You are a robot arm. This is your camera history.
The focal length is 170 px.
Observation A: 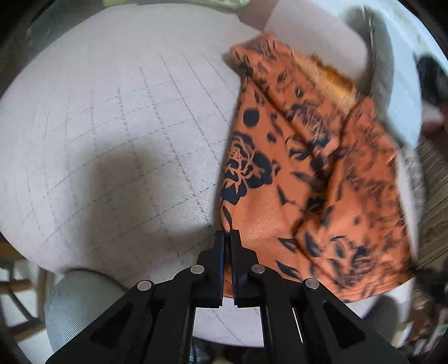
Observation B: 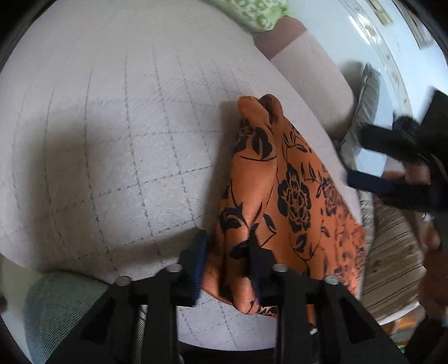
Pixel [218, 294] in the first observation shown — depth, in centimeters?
6.7cm
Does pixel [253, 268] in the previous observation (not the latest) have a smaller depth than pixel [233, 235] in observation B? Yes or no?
yes
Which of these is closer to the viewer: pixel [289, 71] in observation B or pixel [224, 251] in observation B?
pixel [224, 251] in observation B
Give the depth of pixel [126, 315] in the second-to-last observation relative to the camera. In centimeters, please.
4.9cm
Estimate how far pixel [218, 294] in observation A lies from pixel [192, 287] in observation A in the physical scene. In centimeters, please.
1.2cm
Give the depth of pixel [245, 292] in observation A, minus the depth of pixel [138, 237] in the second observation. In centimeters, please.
-2.8cm
